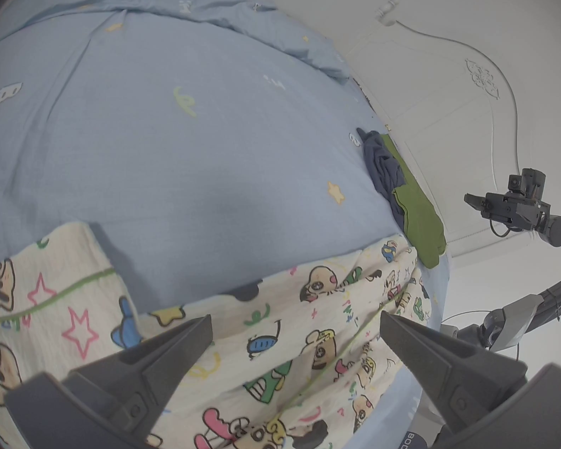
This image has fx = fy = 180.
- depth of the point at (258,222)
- 0.168 meters.
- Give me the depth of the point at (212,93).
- 0.196 meters.
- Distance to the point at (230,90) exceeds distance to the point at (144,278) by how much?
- 0.114 meters.
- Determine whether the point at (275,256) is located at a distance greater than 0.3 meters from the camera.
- No.
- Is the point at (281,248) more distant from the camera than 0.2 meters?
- No.
